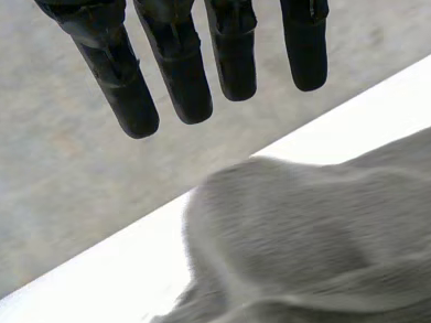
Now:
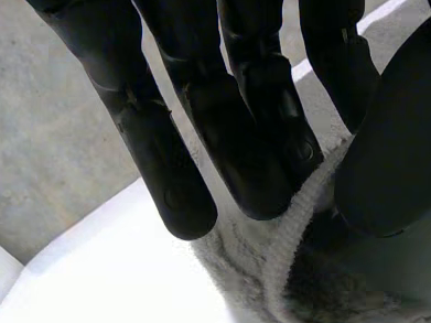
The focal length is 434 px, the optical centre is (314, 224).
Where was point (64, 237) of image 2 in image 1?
[17, 295]
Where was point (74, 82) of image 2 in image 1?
[45, 157]
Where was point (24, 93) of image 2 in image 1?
out of view
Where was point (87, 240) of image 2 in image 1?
[36, 304]
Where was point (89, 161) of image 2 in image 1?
[51, 226]
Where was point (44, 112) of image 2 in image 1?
[14, 182]
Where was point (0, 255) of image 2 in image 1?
out of view
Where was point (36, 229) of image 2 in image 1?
out of view
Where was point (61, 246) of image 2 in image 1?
[12, 304]
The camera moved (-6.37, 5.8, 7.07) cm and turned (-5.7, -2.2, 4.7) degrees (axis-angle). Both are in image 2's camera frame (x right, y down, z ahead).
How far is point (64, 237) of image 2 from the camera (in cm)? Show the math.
In image 1: (17, 295)
Lens distortion: small
Without the rotation = (17, 295) rotated by (5.7, 2.2, -4.7) degrees = (49, 273)
Shift in y = 273 - 237 = 36 px
Pixels from centre = 273 - 224 = 49 px
Depth = (focal length * move down - pixels from centre * move ahead) / shift = (434 * 5.8 - 49 * 7.07) / 36 = (2517.2 - 346.43) / 36 = 2170.77 / 36 = 60.3 cm
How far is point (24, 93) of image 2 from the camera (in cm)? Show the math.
In image 1: out of view, so can't triangulate
Depth: about 55.0 cm
